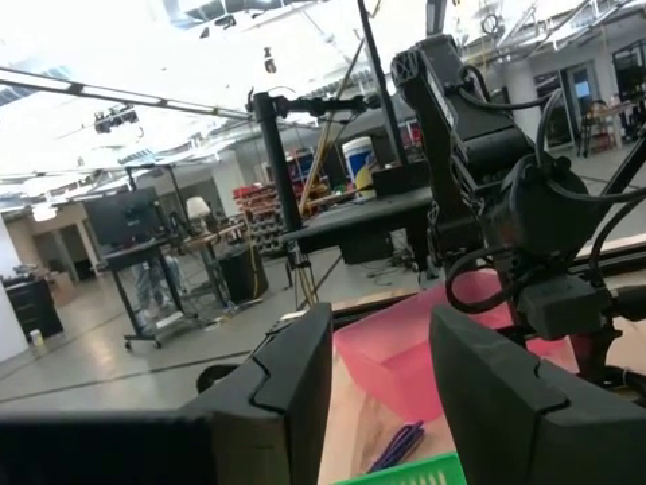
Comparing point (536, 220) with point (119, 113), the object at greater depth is point (119, 113).
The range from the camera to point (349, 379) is 0.60 m.
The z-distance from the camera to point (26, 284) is 4.44 m.
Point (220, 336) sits 3.26 m from the camera.
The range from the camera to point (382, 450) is 0.43 m.
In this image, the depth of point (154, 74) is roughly 4.21 m.
